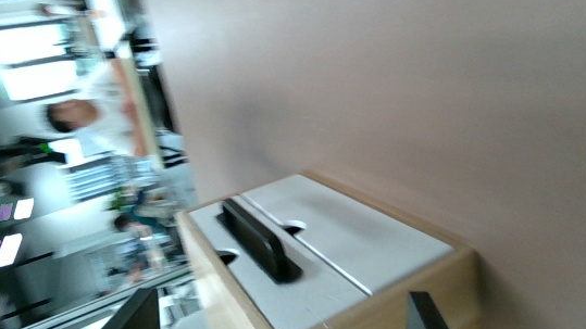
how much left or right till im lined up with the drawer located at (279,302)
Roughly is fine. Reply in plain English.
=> The arm's lateral step to align the jaws with the drawer located at (279,302) is 17 mm left.
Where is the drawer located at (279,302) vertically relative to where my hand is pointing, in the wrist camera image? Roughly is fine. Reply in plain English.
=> In the eye-in-hand camera, the up/down gap between the gripper's aim and the drawer located at (279,302) is 93 mm down.
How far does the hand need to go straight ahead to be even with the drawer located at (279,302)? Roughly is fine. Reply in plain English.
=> Measured along the approach axis, the fingertips are short of the drawer located at (279,302) by 180 mm.
